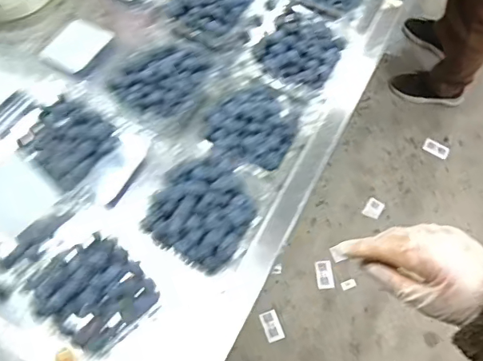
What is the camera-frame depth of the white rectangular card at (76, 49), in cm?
58.0
